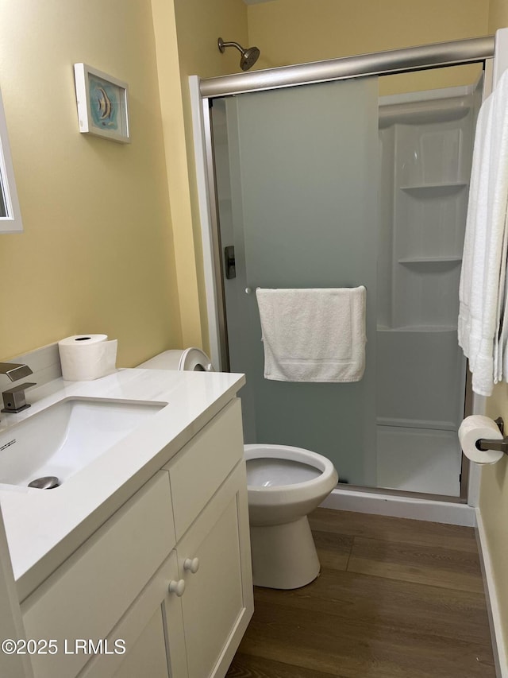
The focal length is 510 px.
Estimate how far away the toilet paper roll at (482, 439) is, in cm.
151.2
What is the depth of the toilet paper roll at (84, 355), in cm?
140.2
